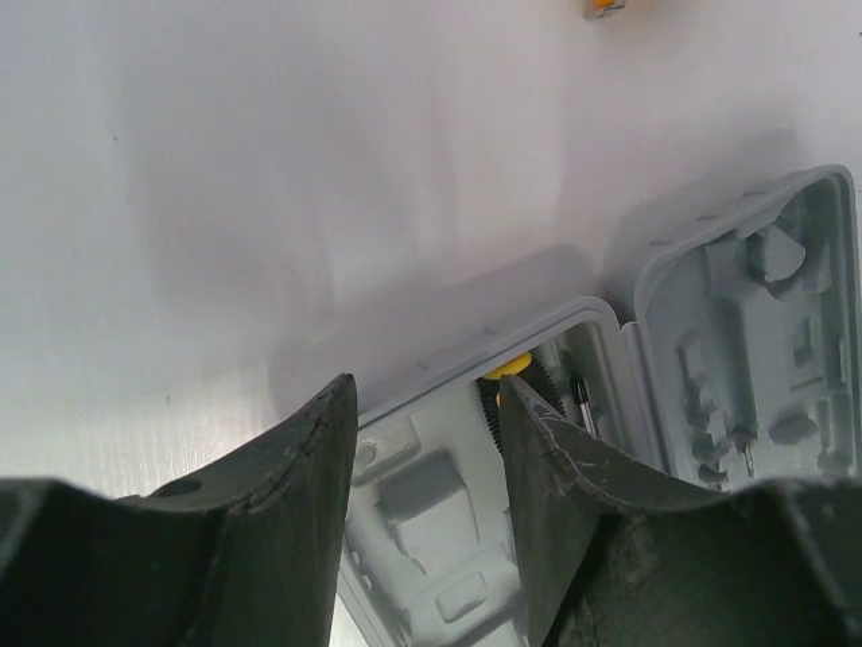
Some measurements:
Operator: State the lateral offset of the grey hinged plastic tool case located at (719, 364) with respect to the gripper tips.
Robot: 12.9cm to the right, approximately.
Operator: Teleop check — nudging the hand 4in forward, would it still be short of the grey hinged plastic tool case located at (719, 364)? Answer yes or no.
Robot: No.
